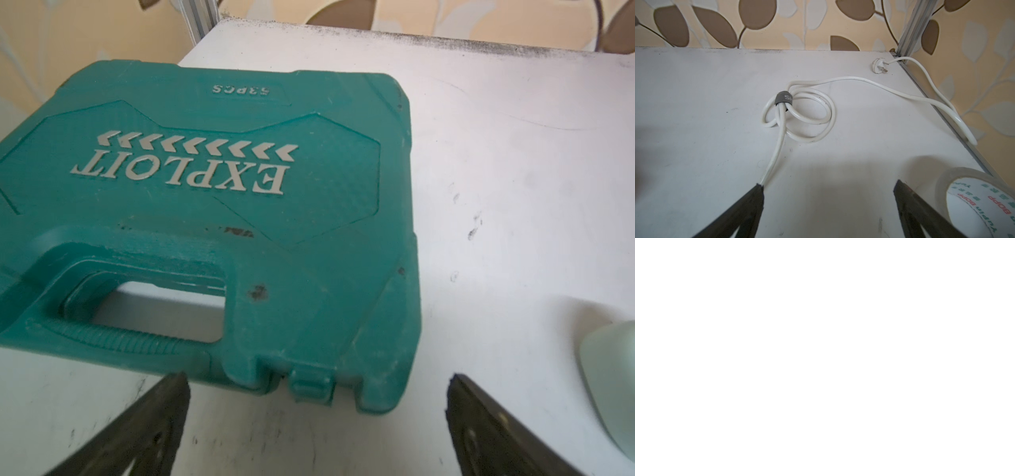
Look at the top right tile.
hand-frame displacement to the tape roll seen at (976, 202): 163 mm to the right; 57 mm down; 31 mm forward
